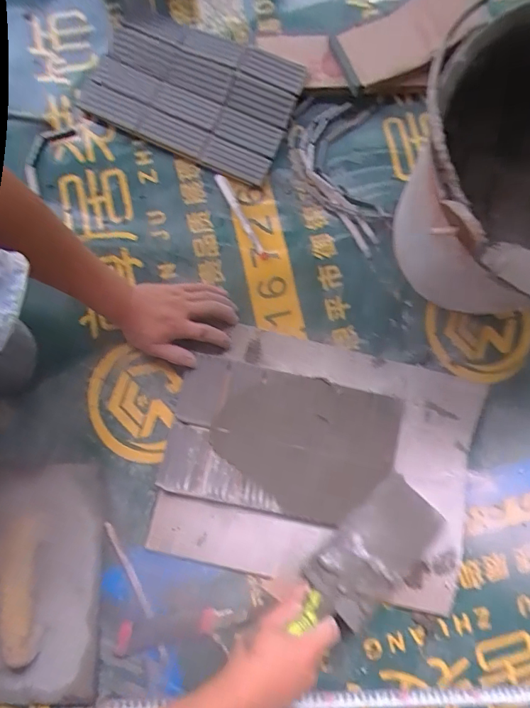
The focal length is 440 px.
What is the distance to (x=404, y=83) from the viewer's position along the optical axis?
0.636 m

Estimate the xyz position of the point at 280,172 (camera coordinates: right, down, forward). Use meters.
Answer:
(0.023, -0.265, 0.644)

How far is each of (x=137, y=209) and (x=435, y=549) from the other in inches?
24.26

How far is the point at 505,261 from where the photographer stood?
0.399 metres

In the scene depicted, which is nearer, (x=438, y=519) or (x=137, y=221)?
(x=438, y=519)

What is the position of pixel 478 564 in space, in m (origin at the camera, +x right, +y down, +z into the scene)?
(0.296, 0.292, 0.605)

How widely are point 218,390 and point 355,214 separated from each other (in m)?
0.323

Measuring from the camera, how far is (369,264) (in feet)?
2.127

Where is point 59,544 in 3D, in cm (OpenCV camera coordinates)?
(-26.4, 24.4, 57.0)

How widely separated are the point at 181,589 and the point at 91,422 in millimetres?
251

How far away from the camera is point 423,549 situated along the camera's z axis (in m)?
0.558

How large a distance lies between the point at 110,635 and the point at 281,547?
9.47 inches

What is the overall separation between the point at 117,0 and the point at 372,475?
0.793m

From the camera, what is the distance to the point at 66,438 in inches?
23.62

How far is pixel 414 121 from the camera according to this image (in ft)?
2.113

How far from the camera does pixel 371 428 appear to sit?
0.596 metres

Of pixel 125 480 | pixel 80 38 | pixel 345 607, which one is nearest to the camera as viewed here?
pixel 345 607

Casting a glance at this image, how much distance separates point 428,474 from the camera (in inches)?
23.69

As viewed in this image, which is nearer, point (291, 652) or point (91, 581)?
point (291, 652)

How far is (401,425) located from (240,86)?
0.528m

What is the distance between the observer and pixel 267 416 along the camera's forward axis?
0.592m

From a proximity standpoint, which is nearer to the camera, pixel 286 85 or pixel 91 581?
pixel 91 581

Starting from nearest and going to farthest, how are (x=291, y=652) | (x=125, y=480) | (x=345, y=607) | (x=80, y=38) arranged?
(x=291, y=652) < (x=345, y=607) < (x=125, y=480) < (x=80, y=38)
